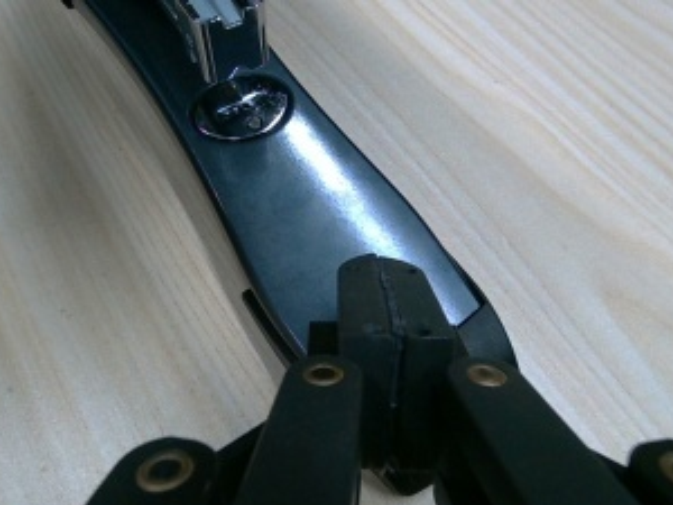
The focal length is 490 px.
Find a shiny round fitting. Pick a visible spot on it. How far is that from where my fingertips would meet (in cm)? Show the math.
Where the fingertips would meet: at (372, 297), depth ≈ 11.2 cm
Shiny round fitting: at (241, 111), depth ≈ 13.6 cm
Ahead = object depth − fingertip depth = 13.6 − 11.2 = 2.4 cm
Right of the fingertips ≈ -3.5 cm
Down from the fingertips ≈ -5.1 cm
Straight-line distance = √(ahead² + right² + down²) = √(2.4² + (-3.5)² + (-5.1)²) = 6.6 cm
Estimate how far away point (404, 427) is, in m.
0.078
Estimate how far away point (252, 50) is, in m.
0.122
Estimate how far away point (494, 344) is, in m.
0.113
